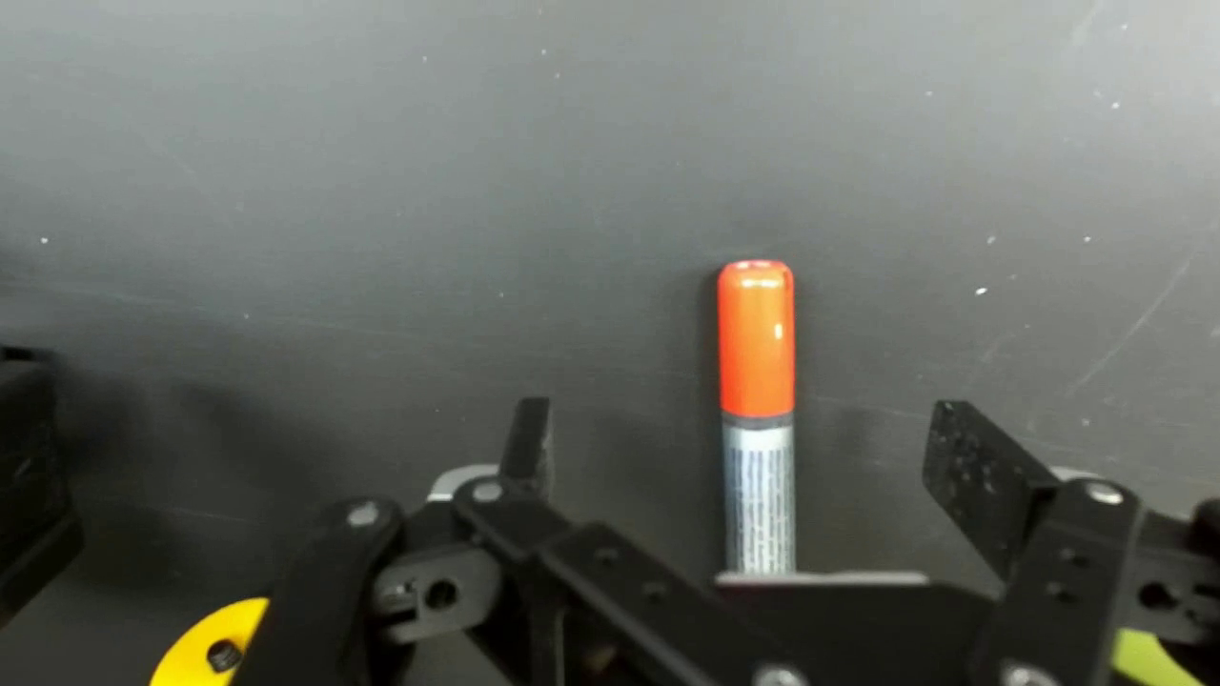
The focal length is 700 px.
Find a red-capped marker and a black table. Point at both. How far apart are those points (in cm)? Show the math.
Red-capped marker: pixel (757, 420), depth ~ 17.0 cm
Black table: pixel (381, 190), depth ~ 17.4 cm
Difference across the image ~ 10.9 cm
Depth difference = 17.4 - 17.0 = 0.4 cm
Total distance = sqrt(difference across the image**2 + depth difference**2) = sqrt(10.9**2 + 0.4**2) = 10.9 cm
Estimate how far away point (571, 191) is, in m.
0.174
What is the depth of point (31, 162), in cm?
17.3
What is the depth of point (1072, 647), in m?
0.074
